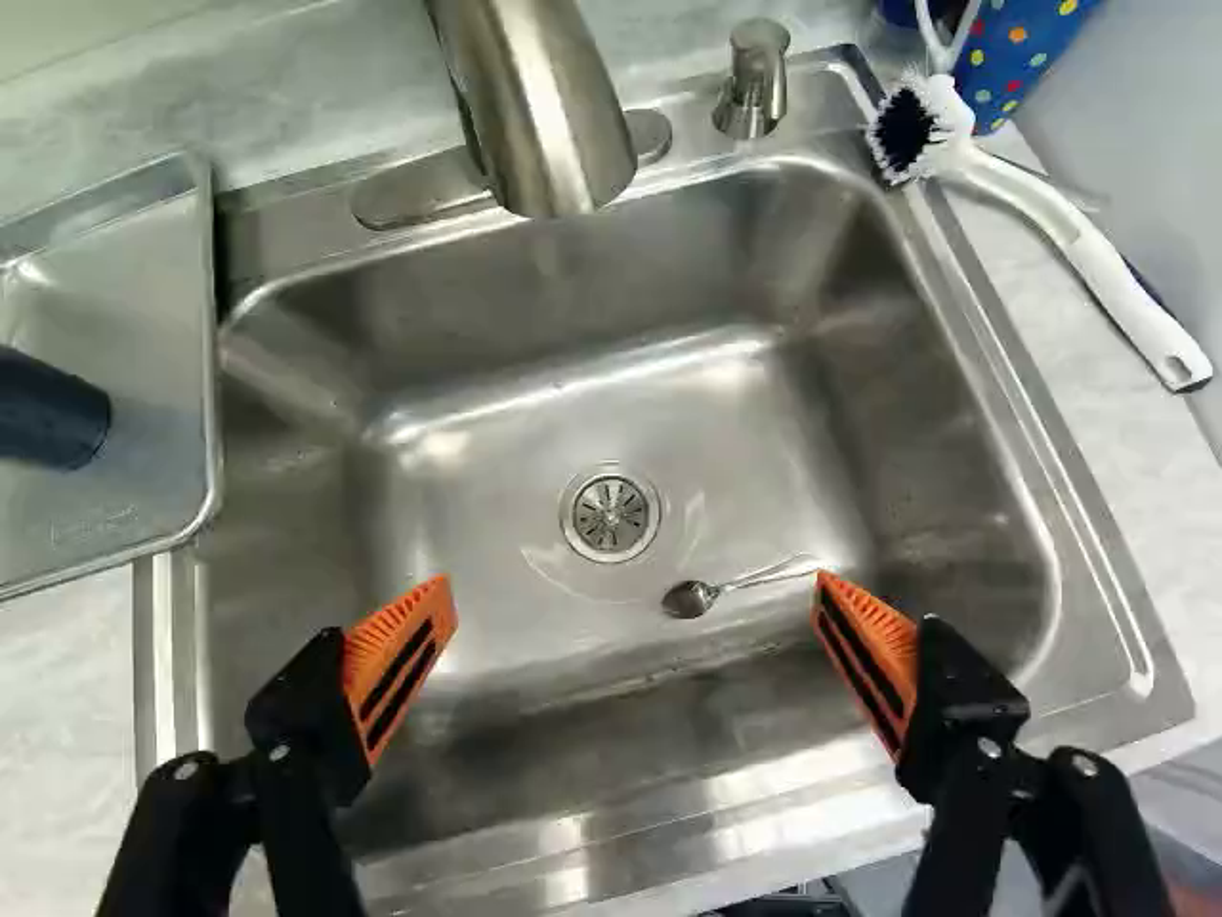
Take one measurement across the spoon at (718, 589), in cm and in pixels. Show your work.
Physical span: about 16.6 cm
Endpoints: (665, 607), (814, 558)
Apparent span = sqrt((814 - 665)^2 + (607 - 558)^2) = 157 px
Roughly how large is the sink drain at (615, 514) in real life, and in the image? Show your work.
Physical span: about 10.8 cm
Endpoints: (562, 514), (659, 514)
Apparent span = 659 - 562 = 97 px
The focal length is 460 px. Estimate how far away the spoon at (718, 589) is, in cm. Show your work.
Depth = focal length * physical span / apparent span = 460 * 16.6 / 157 = 48.6 cm
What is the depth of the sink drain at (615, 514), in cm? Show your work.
Depth = focal length * physical span / apparent span = 460 * 10.8 / 97 = 51.2 cm
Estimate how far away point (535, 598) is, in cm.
49.0
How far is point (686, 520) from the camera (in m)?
0.504
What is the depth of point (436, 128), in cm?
38.2
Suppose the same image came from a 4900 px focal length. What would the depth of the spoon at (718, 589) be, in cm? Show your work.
Depth = focal length * physical span / apparent span = 4900 * 16.6 / 157 = 518.1 cm
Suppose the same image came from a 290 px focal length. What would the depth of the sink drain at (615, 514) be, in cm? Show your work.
Depth = focal length * physical span / apparent span = 290 * 10.8 / 97 = 32.3 cm
